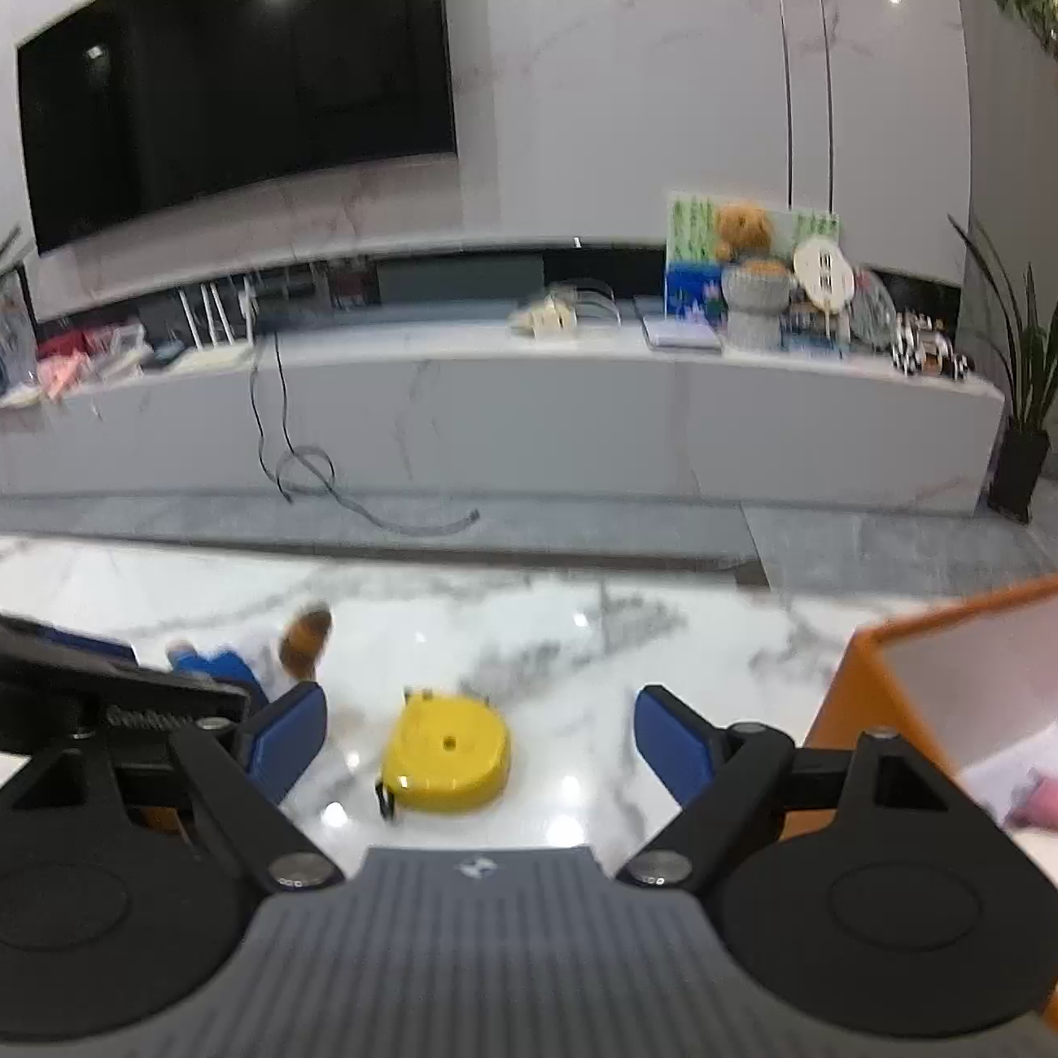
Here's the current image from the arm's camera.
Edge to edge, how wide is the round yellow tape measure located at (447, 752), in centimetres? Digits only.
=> 5.3
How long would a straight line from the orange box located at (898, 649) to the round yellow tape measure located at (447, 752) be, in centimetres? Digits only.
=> 17.4
